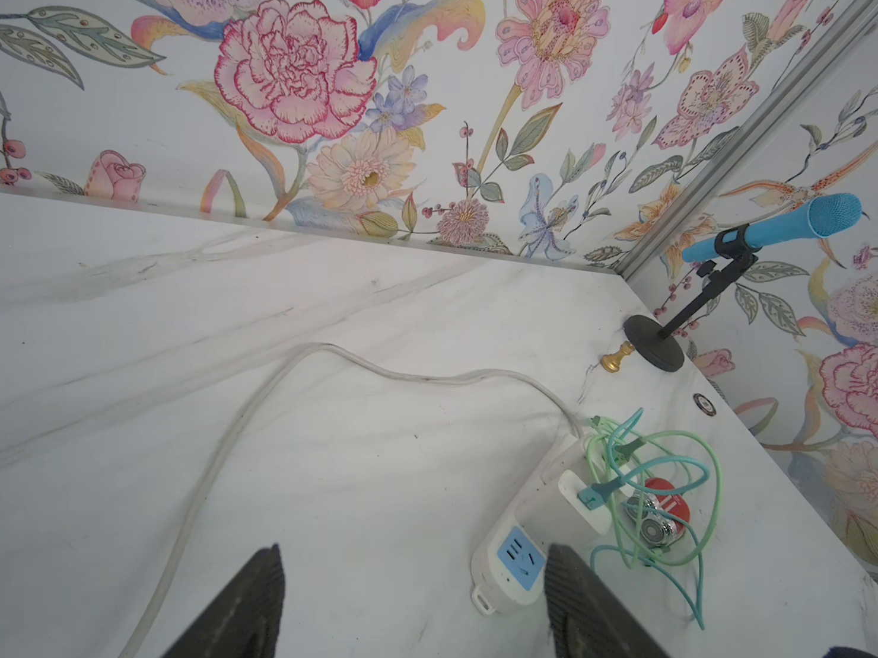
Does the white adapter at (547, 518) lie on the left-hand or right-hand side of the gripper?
right

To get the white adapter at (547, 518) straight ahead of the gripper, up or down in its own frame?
down

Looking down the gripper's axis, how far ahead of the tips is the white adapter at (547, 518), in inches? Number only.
6.3

